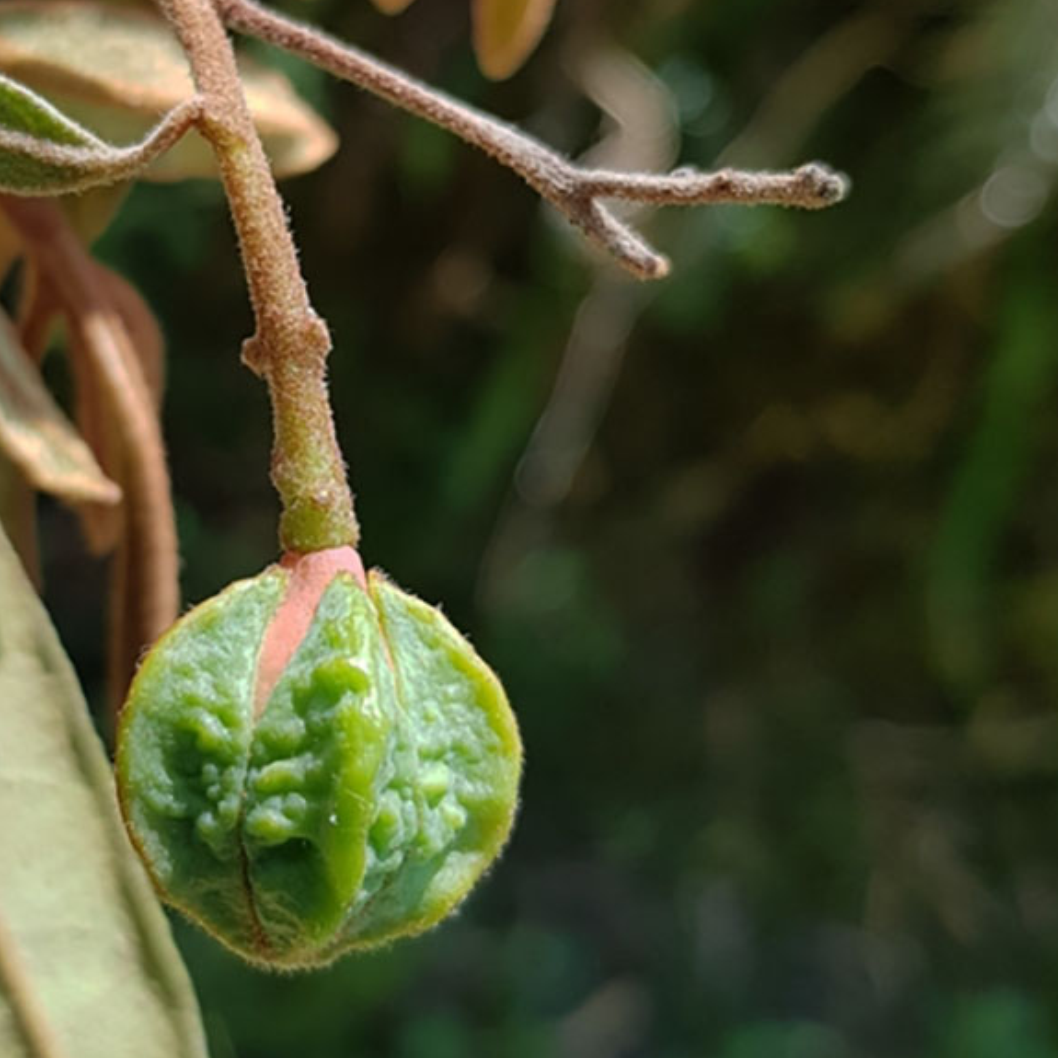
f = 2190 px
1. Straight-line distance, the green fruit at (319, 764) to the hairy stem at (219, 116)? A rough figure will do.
27mm
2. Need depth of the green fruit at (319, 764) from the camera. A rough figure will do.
91mm
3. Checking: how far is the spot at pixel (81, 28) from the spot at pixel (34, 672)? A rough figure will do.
37mm
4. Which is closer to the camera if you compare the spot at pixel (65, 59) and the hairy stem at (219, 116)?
the hairy stem at (219, 116)
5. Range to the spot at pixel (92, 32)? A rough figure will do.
126mm
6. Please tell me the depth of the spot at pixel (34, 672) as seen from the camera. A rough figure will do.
123mm
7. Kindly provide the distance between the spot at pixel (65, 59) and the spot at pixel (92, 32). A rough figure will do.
3mm
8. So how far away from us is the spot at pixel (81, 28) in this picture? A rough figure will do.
126mm
